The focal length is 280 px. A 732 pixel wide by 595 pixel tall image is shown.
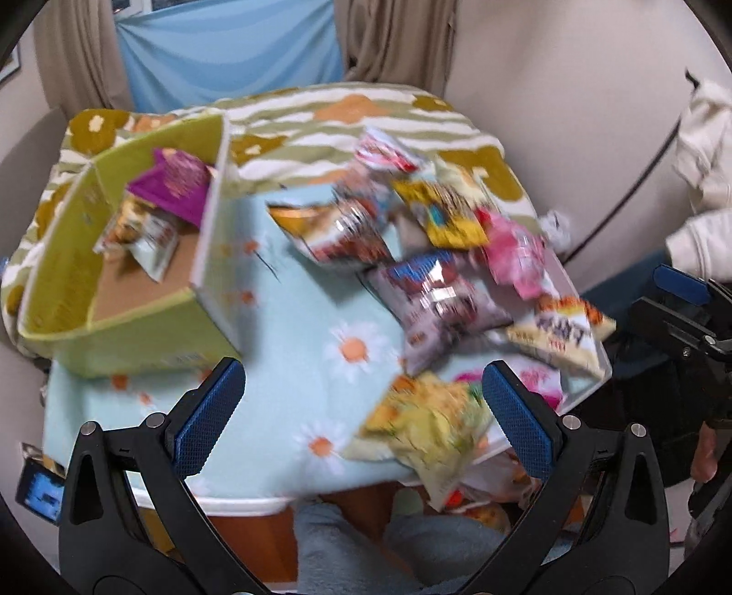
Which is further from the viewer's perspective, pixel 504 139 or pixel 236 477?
pixel 504 139

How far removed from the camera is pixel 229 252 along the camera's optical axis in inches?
10.65

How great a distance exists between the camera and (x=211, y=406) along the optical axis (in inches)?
3.01

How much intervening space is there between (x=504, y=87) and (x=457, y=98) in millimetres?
368

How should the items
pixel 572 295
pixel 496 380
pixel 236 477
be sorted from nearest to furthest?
pixel 496 380, pixel 236 477, pixel 572 295

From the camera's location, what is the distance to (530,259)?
10.25 inches

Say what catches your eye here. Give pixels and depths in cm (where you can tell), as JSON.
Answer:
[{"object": "green cardboard box", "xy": [137, 293], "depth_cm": 27.6}, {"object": "purple packet", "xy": [172, 188], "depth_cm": 28.4}, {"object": "pale blue daisy cloth", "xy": [293, 366], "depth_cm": 26.1}, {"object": "dark purple bag", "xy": [439, 302], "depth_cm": 23.3}, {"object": "floor", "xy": [263, 543]}]

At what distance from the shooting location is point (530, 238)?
0.278 meters

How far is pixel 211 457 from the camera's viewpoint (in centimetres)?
20.0

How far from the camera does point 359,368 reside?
265mm

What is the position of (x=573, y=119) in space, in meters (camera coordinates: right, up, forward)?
(0.684, 0.530, 0.615)

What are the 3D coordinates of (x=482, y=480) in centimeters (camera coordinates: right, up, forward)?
(36.3, -61.1, 64.5)

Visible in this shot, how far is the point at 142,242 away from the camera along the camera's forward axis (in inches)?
10.83

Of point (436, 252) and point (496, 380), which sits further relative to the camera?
point (436, 252)

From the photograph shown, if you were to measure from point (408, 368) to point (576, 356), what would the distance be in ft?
0.547

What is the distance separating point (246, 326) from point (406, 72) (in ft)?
4.961

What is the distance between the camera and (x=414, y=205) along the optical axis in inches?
12.09

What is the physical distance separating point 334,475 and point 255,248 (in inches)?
10.83
